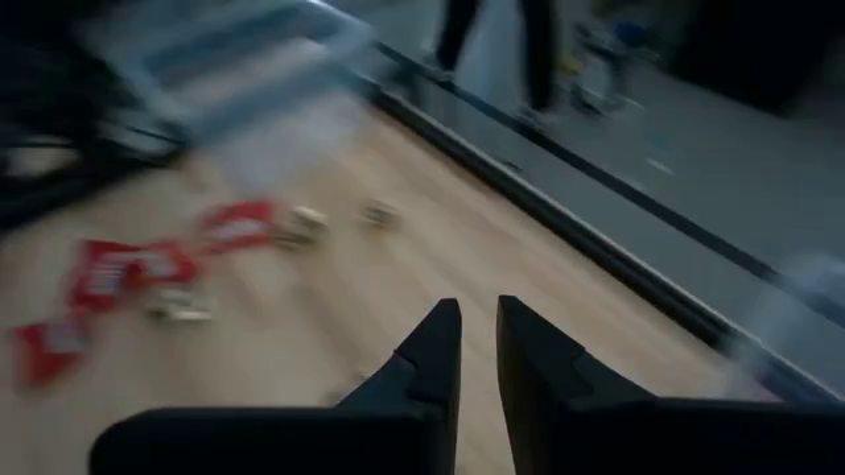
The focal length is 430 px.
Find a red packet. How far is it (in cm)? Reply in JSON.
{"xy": [235, 228], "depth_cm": 50.5}
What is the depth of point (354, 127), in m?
0.633
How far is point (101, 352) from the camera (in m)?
0.420
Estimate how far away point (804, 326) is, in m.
0.382
